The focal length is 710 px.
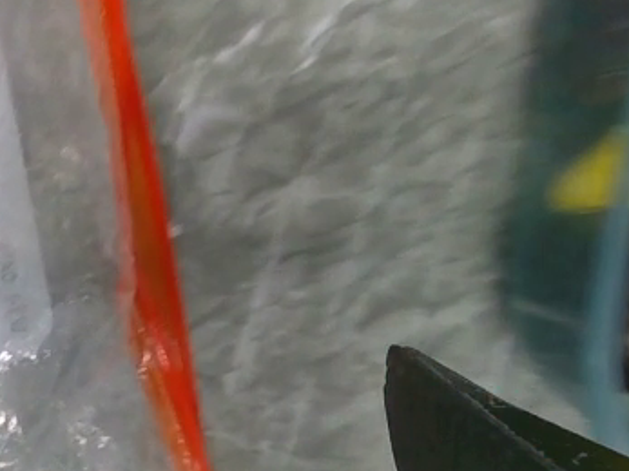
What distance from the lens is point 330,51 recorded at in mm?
237

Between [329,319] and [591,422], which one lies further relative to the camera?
[329,319]

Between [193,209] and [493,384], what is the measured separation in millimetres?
141

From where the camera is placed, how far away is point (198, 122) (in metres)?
0.222

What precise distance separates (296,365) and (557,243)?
11.4 cm

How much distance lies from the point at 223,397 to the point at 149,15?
0.126 metres

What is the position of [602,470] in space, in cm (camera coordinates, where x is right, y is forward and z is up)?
(3.4, 9.0, -2.8)

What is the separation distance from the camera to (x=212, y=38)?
220 millimetres

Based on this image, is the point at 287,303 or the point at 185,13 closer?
the point at 185,13

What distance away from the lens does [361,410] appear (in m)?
0.263

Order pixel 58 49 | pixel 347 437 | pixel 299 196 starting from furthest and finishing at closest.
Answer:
1. pixel 347 437
2. pixel 299 196
3. pixel 58 49

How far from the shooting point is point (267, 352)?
24.3cm

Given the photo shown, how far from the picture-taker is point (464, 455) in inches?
4.11

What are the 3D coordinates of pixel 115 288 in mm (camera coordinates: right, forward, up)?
(-63, 218, -17)

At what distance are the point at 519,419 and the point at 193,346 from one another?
0.143 meters

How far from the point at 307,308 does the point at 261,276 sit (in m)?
0.021

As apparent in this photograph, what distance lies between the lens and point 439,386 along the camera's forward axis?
120mm

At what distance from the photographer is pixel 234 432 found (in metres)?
0.242

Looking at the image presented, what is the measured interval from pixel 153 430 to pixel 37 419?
0.039 metres

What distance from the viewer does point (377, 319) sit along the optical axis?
260mm

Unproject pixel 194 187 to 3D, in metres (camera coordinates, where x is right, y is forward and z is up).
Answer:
(-0.038, 0.224, 0.015)

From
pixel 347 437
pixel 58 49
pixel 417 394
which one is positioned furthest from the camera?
pixel 347 437

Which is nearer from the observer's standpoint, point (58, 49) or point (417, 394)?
point (417, 394)
